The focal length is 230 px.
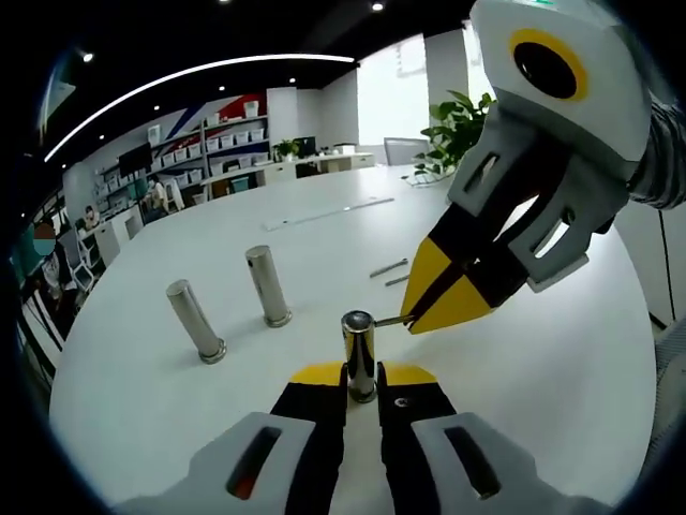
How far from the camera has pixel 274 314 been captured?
172 millimetres

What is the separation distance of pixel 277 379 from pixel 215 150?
16.914ft

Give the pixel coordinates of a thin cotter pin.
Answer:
(390, 321)

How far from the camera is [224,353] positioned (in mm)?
145

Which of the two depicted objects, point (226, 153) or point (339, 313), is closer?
point (339, 313)

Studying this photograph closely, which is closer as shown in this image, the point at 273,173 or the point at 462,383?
the point at 462,383

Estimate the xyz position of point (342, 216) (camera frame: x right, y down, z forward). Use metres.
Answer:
(-0.028, -0.087, 0.419)

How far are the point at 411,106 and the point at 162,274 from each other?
3626 mm

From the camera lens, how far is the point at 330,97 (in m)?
4.366

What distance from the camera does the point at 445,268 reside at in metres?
0.103

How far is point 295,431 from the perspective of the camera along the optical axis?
5.1 cm

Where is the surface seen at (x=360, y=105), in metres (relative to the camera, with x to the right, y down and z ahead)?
(0.068, -3.063, 3.668)

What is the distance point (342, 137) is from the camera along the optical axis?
14.867 feet

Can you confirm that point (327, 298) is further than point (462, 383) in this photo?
Yes

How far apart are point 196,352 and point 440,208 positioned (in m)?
0.471

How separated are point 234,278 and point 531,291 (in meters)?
0.340

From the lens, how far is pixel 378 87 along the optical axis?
312.0 cm

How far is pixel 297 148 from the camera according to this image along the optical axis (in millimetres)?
2922
